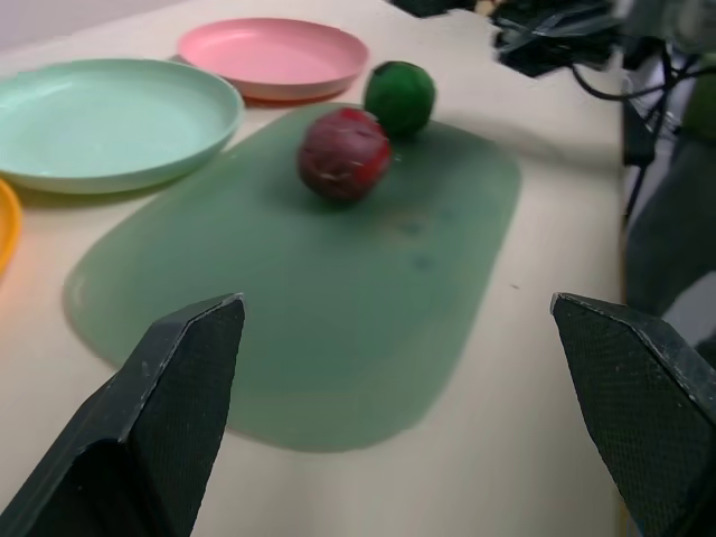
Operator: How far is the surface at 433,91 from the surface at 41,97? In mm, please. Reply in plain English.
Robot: From the surface at 433,91 to the surface at 41,97 it is 314 mm.
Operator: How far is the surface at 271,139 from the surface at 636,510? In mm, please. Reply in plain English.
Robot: From the surface at 271,139 to the surface at 636,510 it is 336 mm.
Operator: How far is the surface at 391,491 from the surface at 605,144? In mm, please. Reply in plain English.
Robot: From the surface at 391,491 to the surface at 605,144 it is 378 mm.
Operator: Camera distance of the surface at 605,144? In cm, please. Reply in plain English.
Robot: The z-distance from the camera to the surface at 605,144 is 40.4 cm.
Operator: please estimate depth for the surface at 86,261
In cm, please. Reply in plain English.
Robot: The distance between the lens and the surface at 86,261 is 23.8 cm.
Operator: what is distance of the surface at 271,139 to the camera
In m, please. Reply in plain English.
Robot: The surface at 271,139 lies at roughly 0.353 m from the camera.
